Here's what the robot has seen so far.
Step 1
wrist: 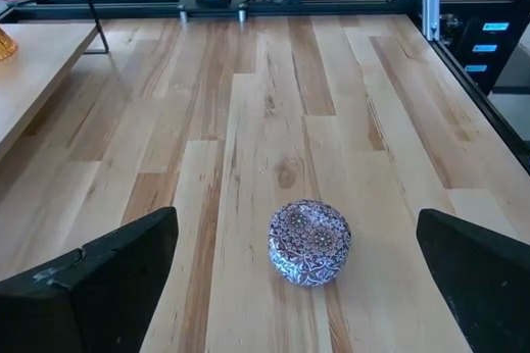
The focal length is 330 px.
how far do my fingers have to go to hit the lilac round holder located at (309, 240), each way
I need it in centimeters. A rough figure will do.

Right by 2 cm, down by 7 cm, forward by 11 cm

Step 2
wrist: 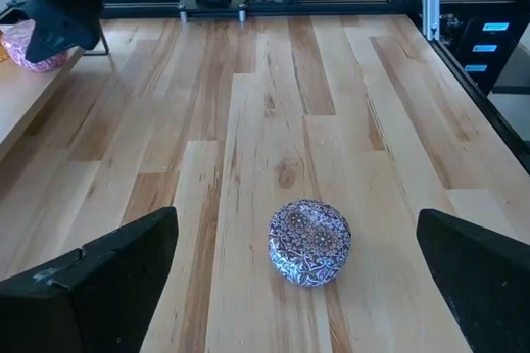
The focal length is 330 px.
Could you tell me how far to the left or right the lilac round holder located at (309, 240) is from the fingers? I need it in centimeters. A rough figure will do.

Right by 2 cm

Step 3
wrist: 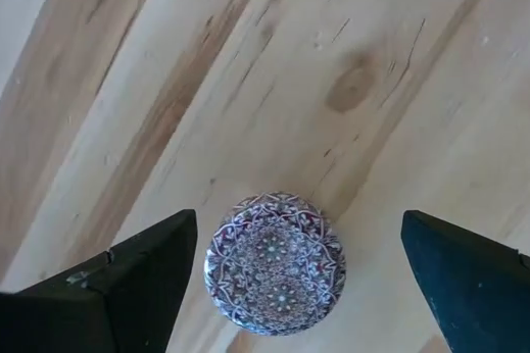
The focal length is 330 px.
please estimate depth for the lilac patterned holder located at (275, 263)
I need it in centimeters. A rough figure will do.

About 14 cm

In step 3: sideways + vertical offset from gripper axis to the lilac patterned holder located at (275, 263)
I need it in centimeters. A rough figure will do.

Left by 1 cm, down by 3 cm

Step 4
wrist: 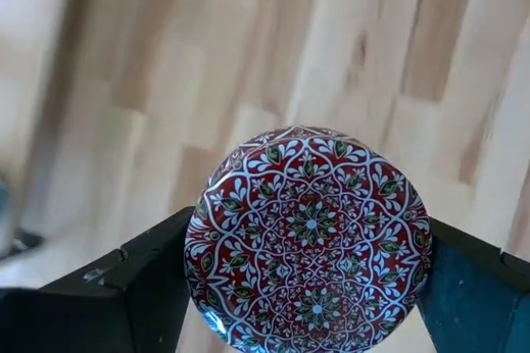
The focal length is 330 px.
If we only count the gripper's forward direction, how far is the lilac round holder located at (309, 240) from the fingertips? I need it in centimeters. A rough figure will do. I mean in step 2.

About 11 cm

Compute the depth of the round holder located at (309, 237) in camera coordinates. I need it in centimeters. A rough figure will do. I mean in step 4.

About 8 cm

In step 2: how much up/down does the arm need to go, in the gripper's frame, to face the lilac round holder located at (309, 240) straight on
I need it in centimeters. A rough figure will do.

Down by 7 cm

